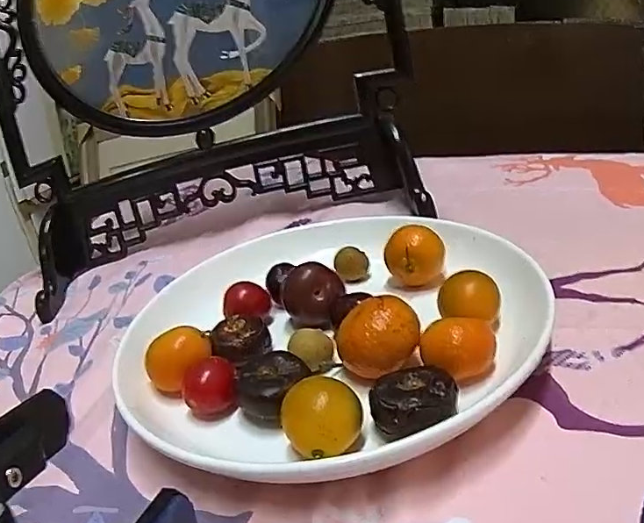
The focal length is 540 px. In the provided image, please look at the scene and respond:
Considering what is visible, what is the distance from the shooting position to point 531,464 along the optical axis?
0.699ft

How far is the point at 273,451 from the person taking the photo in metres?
0.245

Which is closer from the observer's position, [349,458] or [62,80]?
[349,458]

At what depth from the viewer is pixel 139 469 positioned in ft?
0.862

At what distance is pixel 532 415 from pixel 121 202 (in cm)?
44.0

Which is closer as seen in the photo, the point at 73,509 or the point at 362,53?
the point at 73,509

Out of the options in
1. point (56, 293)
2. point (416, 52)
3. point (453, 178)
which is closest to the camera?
point (56, 293)

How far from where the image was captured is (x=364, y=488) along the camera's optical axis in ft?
0.730

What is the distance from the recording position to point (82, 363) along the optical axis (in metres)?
0.378

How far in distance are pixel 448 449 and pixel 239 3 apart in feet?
1.392

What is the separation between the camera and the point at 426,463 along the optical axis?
0.227 m

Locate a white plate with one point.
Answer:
(518, 327)

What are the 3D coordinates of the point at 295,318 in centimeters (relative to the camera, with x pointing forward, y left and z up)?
(33.1, 1.7, -3.4)

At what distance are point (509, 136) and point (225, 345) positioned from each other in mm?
988

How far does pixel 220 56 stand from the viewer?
47.9 cm

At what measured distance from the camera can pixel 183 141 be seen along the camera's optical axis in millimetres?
1335

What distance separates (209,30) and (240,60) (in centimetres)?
4.3

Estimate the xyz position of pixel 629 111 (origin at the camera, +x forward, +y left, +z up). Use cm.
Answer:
(98.7, -63.2, 34.3)
